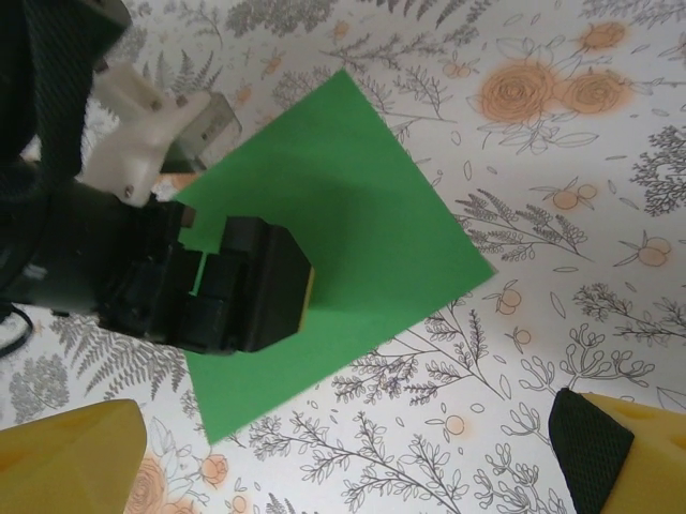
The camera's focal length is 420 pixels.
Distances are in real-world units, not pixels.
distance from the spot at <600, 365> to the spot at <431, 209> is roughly 118 mm
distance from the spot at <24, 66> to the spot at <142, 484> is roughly 253 mm
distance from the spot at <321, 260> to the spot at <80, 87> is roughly 167 mm
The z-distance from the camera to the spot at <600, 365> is 190 mm.
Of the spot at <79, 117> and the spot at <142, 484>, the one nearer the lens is the spot at <79, 117>.
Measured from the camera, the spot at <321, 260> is 266 mm away.
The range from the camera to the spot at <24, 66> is 109 mm.
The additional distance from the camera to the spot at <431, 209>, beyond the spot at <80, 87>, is 130 mm.
